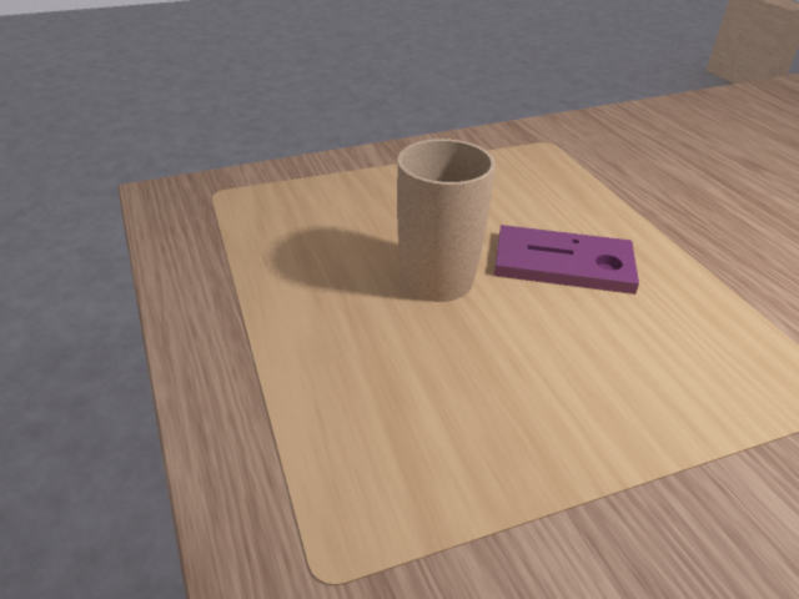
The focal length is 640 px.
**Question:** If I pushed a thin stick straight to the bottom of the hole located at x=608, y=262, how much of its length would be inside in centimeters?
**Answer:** 1

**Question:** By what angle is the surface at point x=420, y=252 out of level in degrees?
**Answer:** 87

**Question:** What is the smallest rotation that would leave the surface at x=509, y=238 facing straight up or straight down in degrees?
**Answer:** 0

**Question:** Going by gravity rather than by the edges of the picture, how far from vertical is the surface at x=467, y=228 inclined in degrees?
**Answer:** 2

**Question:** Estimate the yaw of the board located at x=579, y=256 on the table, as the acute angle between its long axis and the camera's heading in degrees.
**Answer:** 80

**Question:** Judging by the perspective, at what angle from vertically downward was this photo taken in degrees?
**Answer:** 51

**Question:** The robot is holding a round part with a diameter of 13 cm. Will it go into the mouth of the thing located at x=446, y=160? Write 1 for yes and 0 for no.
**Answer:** 0

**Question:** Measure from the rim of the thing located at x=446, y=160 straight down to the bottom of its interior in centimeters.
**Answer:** 10

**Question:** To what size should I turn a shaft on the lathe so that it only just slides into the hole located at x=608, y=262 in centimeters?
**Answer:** 2

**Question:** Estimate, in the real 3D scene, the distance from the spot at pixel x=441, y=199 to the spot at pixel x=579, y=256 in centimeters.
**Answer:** 16

